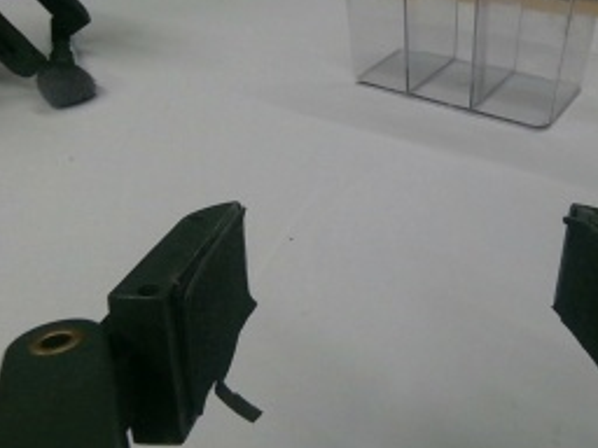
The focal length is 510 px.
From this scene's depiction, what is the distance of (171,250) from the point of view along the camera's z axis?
0.082 metres

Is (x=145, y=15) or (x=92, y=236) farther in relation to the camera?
(x=145, y=15)

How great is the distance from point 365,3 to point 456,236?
0.493ft

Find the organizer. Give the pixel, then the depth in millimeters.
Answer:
(477, 26), 239 millimeters

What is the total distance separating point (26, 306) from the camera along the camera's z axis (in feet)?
0.718

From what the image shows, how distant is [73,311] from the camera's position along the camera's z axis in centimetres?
21.2

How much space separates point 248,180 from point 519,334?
0.150 meters

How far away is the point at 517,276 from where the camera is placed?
0.185 meters

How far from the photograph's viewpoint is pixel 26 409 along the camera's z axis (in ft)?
0.195

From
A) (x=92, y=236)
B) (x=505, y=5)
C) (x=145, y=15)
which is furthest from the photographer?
(x=145, y=15)

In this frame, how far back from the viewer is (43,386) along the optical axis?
63 millimetres

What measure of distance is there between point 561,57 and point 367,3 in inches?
4.33

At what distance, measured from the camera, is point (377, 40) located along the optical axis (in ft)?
0.948

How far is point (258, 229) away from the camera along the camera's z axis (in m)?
0.230

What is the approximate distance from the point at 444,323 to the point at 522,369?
3.0 centimetres

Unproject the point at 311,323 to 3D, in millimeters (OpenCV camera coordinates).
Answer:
(5, 36, 186)

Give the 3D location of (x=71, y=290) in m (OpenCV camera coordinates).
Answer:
(-0.093, 0.027, 0.222)

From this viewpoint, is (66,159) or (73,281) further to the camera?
(66,159)
